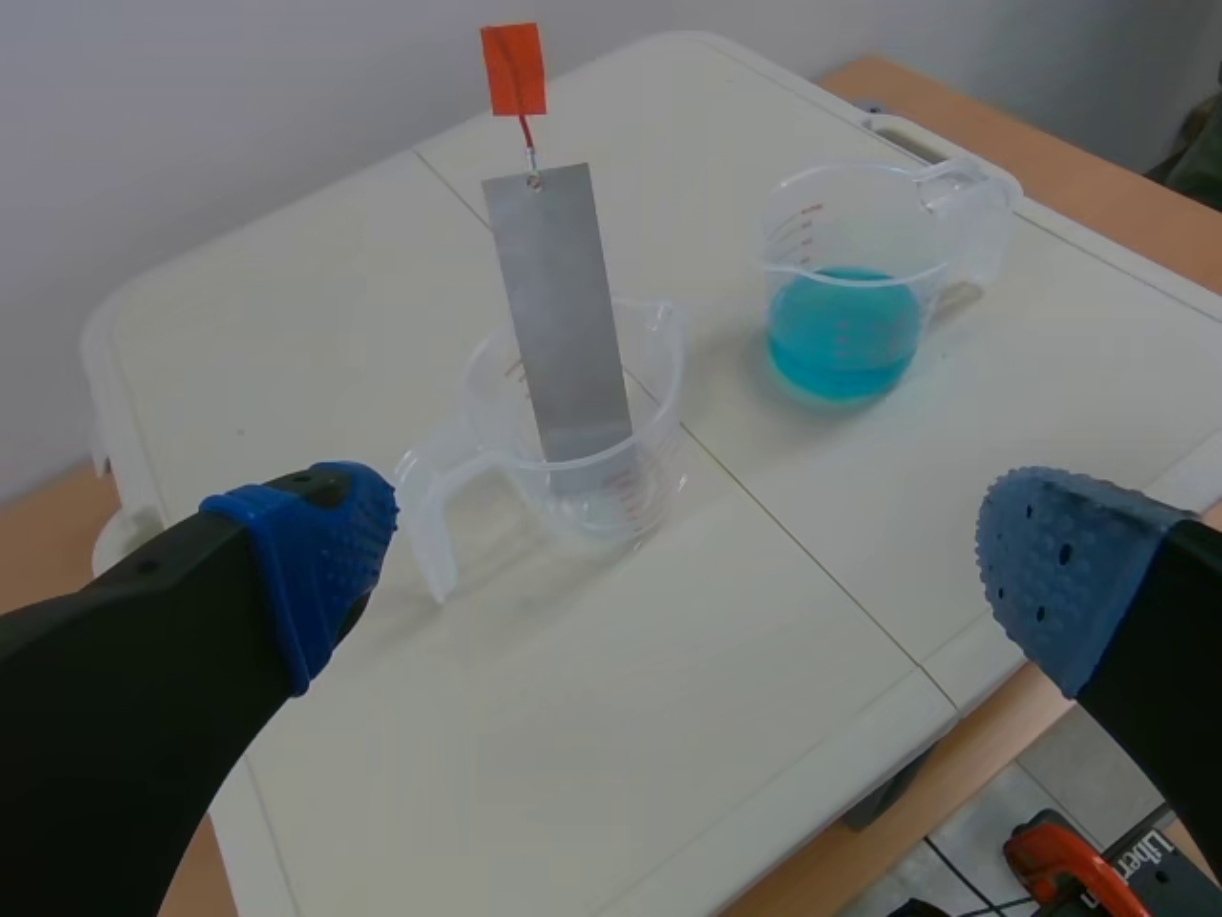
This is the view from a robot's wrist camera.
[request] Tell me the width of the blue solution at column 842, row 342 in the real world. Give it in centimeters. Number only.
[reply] 7.2
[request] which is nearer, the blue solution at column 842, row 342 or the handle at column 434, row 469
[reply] handle
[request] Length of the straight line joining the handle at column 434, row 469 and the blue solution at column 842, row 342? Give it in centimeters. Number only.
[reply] 20.0
